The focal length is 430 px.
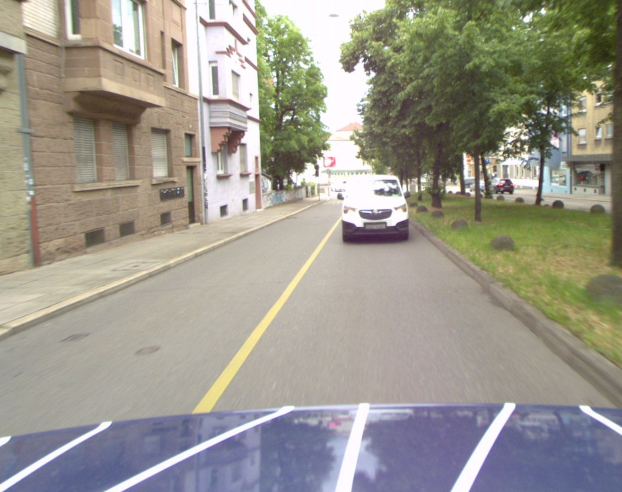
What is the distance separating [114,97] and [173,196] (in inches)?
203

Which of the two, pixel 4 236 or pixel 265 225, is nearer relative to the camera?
pixel 4 236

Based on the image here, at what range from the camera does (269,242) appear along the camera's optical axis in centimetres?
1355

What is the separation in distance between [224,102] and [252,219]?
227 inches

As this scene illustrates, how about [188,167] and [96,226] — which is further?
[188,167]

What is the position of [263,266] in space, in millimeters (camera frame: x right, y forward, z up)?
(-1022, 9565, -402)

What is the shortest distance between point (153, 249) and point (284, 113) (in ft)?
91.6

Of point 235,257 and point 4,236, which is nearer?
point 4,236

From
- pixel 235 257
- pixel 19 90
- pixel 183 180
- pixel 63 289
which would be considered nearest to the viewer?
pixel 63 289

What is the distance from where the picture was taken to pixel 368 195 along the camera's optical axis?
42.9ft

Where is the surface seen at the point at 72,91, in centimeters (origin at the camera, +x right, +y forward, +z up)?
(-525, 981, 343)

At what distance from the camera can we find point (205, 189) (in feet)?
59.5

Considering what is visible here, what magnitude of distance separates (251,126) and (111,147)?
44.7 ft

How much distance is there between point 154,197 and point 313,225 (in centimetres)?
637

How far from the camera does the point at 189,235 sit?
15733 millimetres

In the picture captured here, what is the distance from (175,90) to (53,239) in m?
7.35

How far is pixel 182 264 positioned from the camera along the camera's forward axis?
10256 mm

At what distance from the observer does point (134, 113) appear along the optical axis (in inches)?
482

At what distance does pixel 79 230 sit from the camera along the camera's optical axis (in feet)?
35.2

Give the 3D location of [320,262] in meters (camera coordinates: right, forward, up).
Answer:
(0.18, 9.52, -0.32)

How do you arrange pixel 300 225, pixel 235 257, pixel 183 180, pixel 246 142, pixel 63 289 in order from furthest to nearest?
1. pixel 246 142
2. pixel 300 225
3. pixel 183 180
4. pixel 235 257
5. pixel 63 289

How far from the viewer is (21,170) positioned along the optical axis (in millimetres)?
8974

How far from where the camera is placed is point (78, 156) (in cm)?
1088
